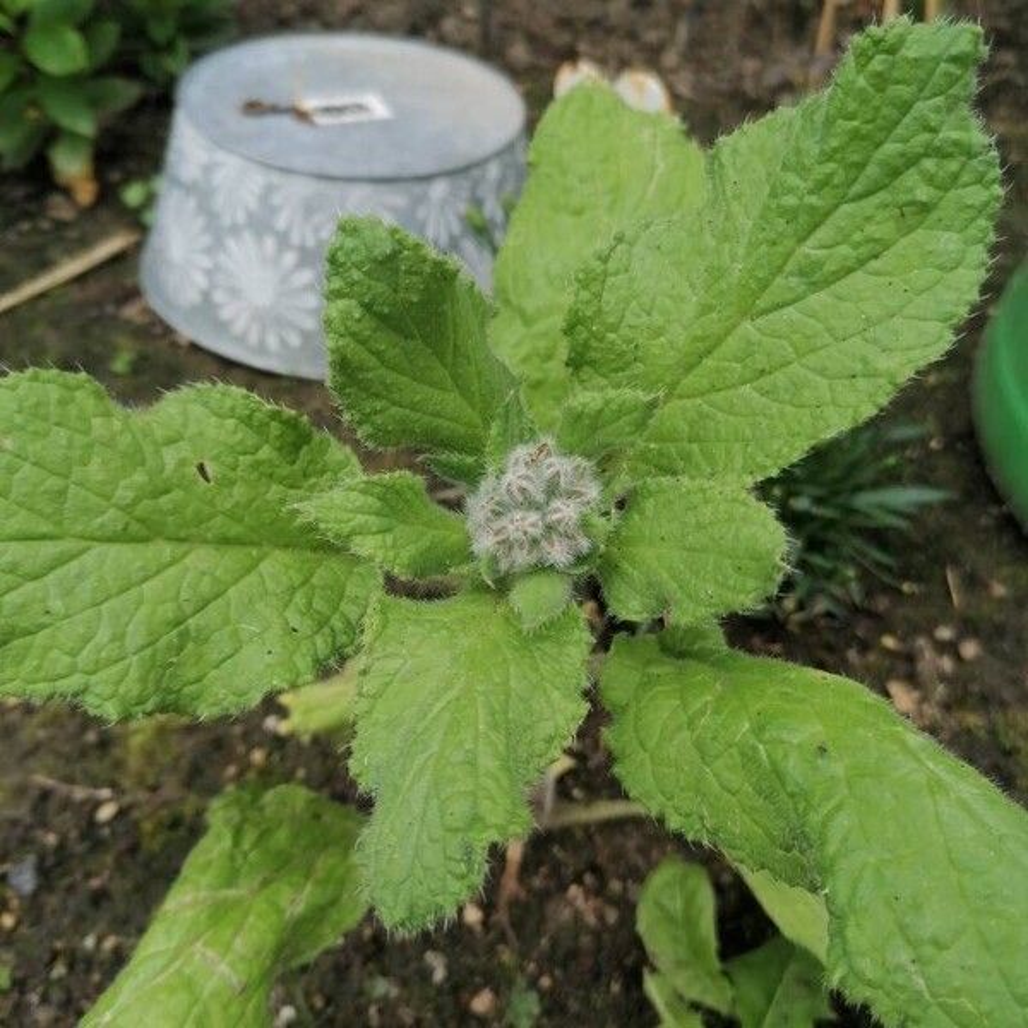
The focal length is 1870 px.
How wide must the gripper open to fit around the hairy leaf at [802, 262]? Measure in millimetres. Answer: 68 mm
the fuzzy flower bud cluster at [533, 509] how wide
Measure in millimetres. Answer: 35 mm
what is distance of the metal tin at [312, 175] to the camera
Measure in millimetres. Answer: 662 mm
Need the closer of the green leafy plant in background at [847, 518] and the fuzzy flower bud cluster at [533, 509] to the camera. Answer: the fuzzy flower bud cluster
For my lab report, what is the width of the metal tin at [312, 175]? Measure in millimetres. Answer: 153 mm
